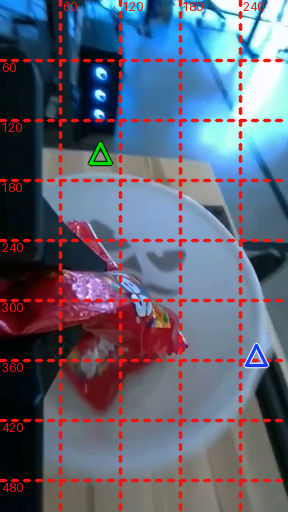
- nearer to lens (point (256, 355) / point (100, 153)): point (256, 355)
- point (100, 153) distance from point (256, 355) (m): 0.313
